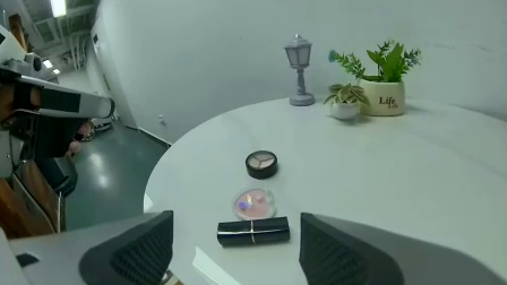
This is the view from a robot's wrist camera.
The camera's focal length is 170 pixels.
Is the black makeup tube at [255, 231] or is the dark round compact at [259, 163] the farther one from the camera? The dark round compact sits farther back.
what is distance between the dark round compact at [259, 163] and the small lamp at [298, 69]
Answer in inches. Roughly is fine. They're about 13 inches apart.
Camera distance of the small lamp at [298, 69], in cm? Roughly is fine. Roughly 45 centimeters.
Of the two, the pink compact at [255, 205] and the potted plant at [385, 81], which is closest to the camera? Looks like the pink compact.
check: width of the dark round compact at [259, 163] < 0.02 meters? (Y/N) N.
